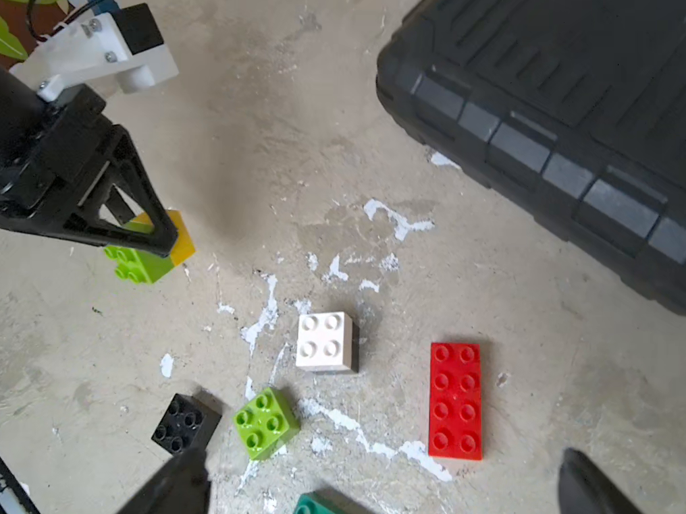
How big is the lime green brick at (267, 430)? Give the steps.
Physical size ≈ 3.5 cm
Edges: (245, 405), (280, 445)
Size in pixels = √((280 - 245)² + (445 - 405)²) = 53 px
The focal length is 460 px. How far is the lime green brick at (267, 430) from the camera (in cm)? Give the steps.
Depth = focal length × physical size / size in pixels = 460 × 3.5 / 53 = 30.4 cm
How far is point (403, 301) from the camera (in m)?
0.34
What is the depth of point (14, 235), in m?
0.46
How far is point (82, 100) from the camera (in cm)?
22.9
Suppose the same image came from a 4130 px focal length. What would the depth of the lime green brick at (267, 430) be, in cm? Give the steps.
Depth = focal length × physical size / size in pixels = 4130 × 3.5 / 53 = 272.7 cm
